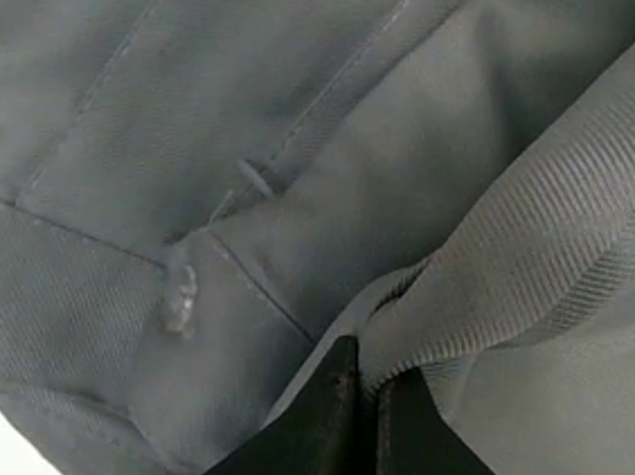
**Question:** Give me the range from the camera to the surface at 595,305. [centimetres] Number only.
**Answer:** 15.4

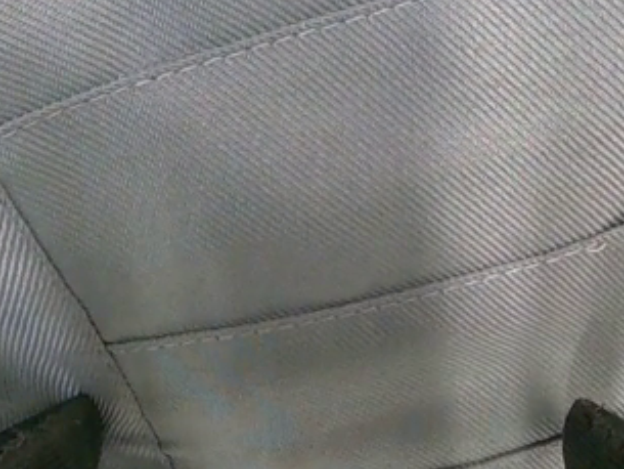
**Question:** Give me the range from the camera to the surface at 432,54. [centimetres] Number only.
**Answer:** 11.0

